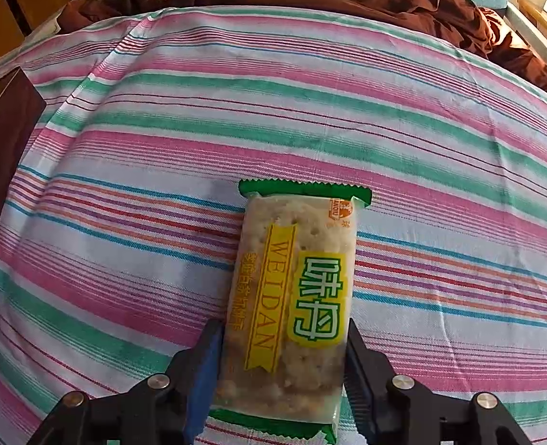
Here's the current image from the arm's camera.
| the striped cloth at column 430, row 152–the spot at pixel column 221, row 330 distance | 16.0 cm |
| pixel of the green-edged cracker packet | column 293, row 296 |
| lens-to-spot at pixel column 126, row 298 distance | 12.6 cm |
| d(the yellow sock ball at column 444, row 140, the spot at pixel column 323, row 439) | not in view |
